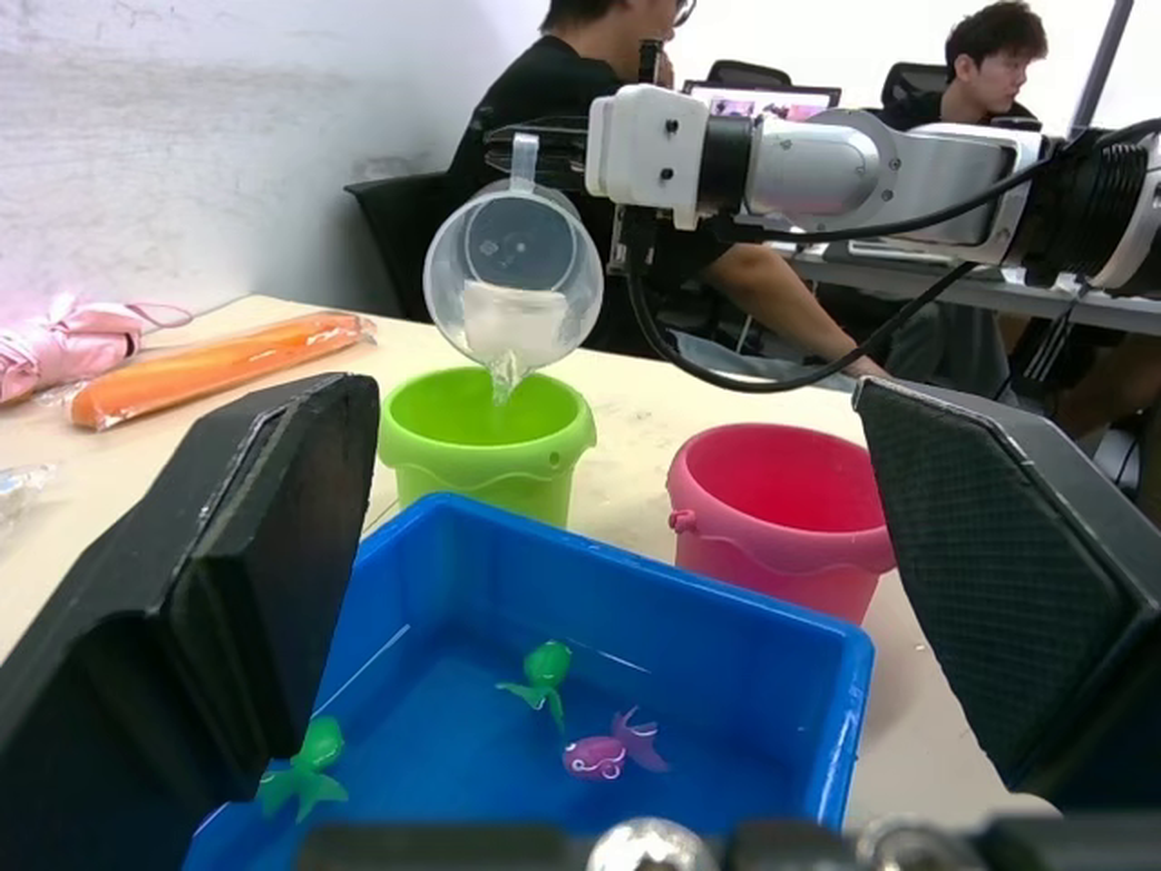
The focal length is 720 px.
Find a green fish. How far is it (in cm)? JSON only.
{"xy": [546, 666], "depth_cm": 30.6}
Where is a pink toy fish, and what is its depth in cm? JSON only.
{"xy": [594, 757], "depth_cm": 28.1}
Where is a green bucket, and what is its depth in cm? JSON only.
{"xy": [510, 454], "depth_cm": 33.7}
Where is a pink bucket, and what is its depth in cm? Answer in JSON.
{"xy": [748, 527], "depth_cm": 29.7}
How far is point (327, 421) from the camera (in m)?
0.077
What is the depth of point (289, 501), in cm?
6.6
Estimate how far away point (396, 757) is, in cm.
27.3
